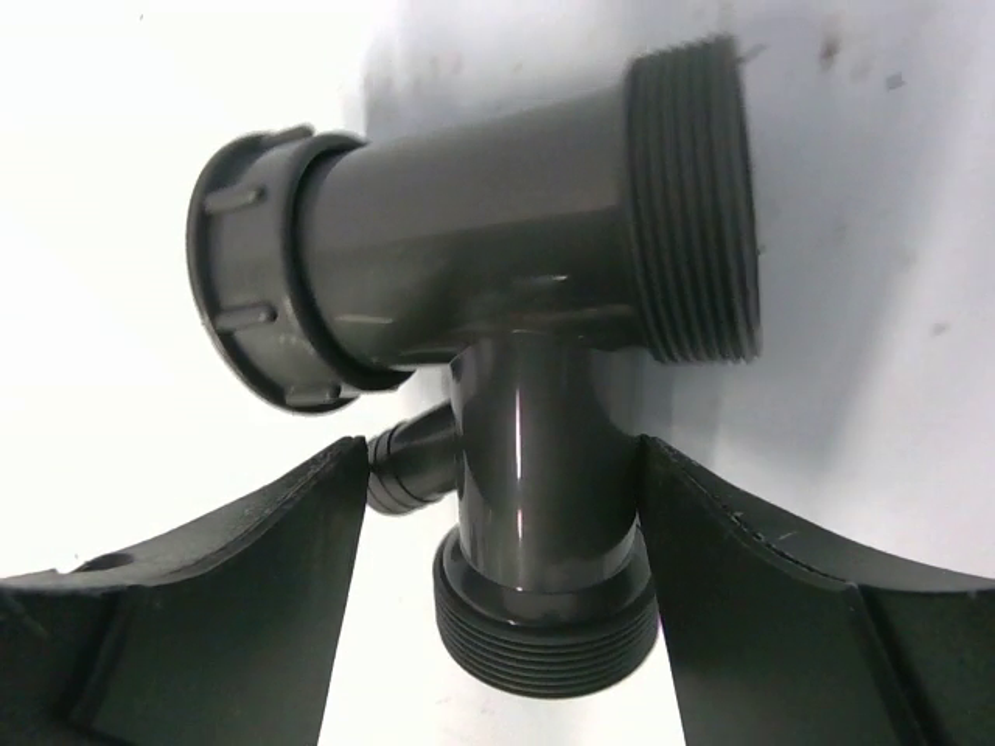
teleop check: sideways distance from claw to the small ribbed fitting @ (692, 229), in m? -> right 0.030 metres
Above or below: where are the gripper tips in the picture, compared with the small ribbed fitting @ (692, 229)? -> below
